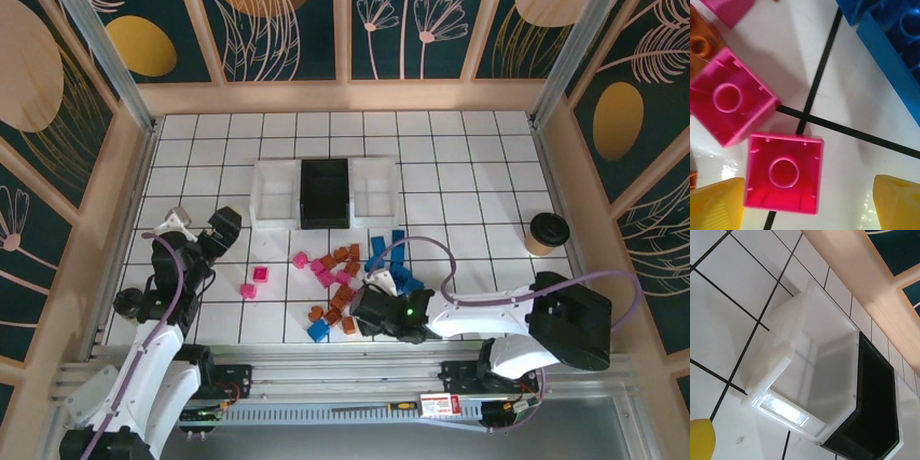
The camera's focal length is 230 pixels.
(1) my fingertips and the white tray at <811, 364>: how far apart?
Options: 59 mm | 588 mm | 126 mm | 273 mm
Solution: 273 mm
